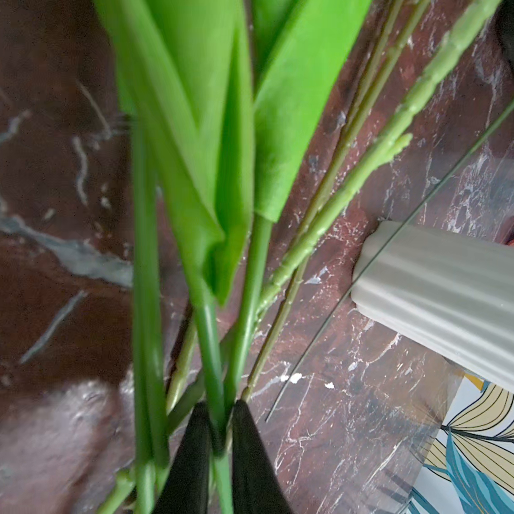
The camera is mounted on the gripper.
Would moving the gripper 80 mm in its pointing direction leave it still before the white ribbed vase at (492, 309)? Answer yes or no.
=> No
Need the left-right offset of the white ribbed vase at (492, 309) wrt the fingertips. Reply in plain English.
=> I need to move sideways to line up with the white ribbed vase at (492, 309), and the move is 11.1 cm right.
